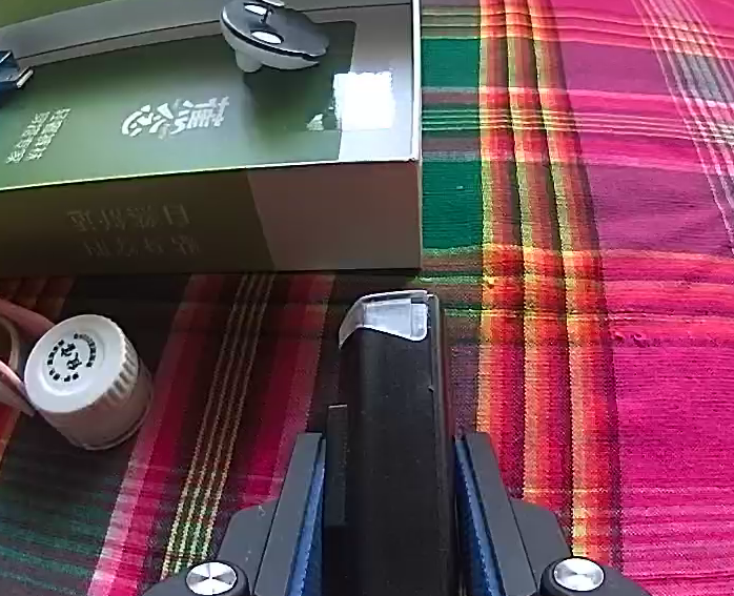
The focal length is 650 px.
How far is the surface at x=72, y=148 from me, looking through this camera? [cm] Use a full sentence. The surface at x=72, y=148 is at a depth of 21.2cm.
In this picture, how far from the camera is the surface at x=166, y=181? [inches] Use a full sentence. Looking through the camera, the surface at x=166, y=181 is about 5.6in away.
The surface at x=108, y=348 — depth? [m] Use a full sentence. The distance between the lens and the surface at x=108, y=348 is 0.135m.
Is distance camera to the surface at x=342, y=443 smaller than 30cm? yes
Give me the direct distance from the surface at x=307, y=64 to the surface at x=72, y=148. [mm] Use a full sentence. The surface at x=307, y=64 and the surface at x=72, y=148 are 90mm apart.
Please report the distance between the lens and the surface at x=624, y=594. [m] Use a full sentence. The range from the camera to the surface at x=624, y=594 is 0.072m.
